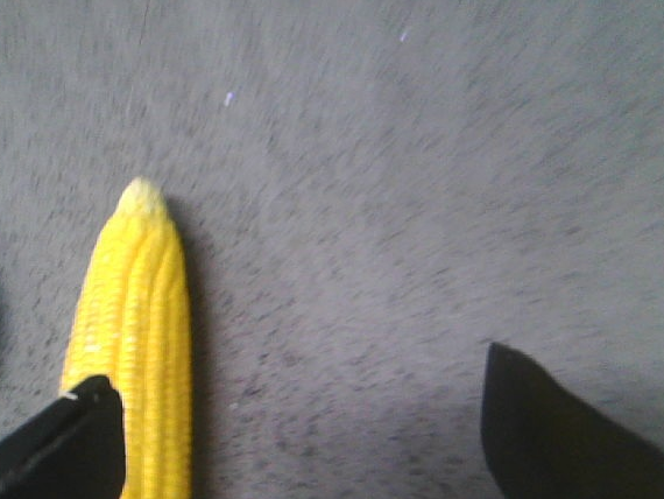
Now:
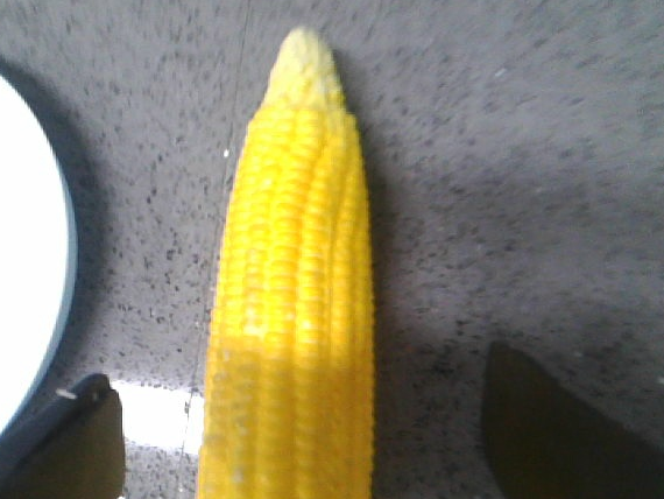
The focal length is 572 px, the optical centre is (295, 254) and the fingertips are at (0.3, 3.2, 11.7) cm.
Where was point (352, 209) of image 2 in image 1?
[168, 272]
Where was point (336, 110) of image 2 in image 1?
[158, 218]
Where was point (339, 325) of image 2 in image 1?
[155, 341]
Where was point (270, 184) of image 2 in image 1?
[108, 260]
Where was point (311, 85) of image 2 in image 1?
[141, 205]
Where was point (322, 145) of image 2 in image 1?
[145, 235]
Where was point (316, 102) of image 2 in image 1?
[143, 214]
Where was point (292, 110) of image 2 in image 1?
[126, 218]
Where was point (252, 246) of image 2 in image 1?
[93, 299]
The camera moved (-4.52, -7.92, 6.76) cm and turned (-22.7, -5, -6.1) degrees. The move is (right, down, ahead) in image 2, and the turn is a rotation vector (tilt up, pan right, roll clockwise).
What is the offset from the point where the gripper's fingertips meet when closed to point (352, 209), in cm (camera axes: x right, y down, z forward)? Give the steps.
Match in image 1: (168, 272)
Lens distortion: small
Without the rotation = (168, 272) rotated by (22.7, 5, 6.1) degrees = (224, 25)
Parallax in y = 25 - 209 = -184 px
Pixels from centre = 25 - 254 = -229 px
Depth = (focal length * move down - pixels from centre * move ahead) / parallax = (572 * (-7.92) - (-229) * 6.76) / (-184) = (-4530.24 - (-1548.04)) / (-184) = -2982.2 / (-184) = 16.2 cm
Right of the camera = (x - centre x) * depth / focal length = (352 - 295) * 16.2 / 572 = 1.6 cm
Down from the camera = (y - centre y) * depth / focal length = (209 - 254) * 16.2 / 572 = -1.3 cm
Offset = (right, down, depth) - fingertips = (1.6, -1.3, 16.2) - (0.3, 3.2, 11.7) = (1.3, -4.5, 4.5) cm
Would closing now pinch that exact spot? no
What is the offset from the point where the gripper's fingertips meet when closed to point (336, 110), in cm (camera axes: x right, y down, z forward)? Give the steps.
Match in image 1: (158, 218)
Lens distortion: small
Without the rotation = (158, 218) rotated by (22.7, 5, 6.1) degrees = (216, -39)
Parallax in y = -39 - 110 = -149 px
Pixels from centre = -39 - 254 = -293 px
Depth = (focal length * move down - pixels from centre * move ahead) / parallax = (572 * (-7.92) - (-293) * 6.76) / (-149) = (-4530.24 - (-1980.68)) / (-149) = -2549.56 / (-149) = 17.1 cm
Right of the camera = (x - centre x) * depth / focal length = (336 - 295) * 17.1 / 572 = 1.2 cm
Down from the camera = (y - centre y) * depth / focal length = (110 - 254) * 17.1 / 572 = -4.3 cm
Offset = (right, down, depth) - fingertips = (1.2, -4.3, 17.1) - (0.3, 3.2, 11.7) = (0.9, -7.5, 5.4) cm
Would closing now pinch that exact spot? no
